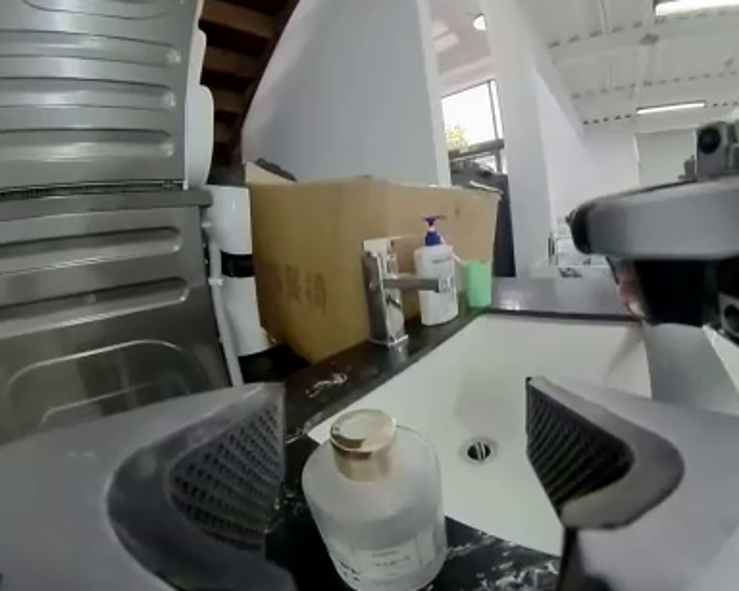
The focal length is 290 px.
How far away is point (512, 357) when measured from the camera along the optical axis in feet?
1.32

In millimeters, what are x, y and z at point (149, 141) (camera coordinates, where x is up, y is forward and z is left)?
(259, 428, 419)

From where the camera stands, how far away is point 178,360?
53.7 centimetres

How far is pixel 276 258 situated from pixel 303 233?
0.500 ft

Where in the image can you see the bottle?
[376, 522]

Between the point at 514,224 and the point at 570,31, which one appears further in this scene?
the point at 570,31

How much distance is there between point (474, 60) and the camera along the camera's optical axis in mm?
2614

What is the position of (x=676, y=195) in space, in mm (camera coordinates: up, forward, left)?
(33, 71, -119)

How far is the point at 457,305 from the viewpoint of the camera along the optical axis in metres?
0.56

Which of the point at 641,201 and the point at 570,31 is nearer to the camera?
the point at 641,201

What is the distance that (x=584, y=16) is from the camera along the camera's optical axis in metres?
1.52

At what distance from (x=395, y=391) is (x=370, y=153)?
3.714ft

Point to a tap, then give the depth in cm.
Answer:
(387,299), 45.8 cm

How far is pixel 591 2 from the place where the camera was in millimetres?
1309

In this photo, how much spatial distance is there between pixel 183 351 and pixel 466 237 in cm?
68.5

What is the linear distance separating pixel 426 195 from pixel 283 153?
1.51 metres

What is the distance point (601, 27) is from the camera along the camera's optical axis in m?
1.61

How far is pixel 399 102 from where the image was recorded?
1023mm

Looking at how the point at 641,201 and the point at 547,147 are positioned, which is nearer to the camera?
the point at 641,201
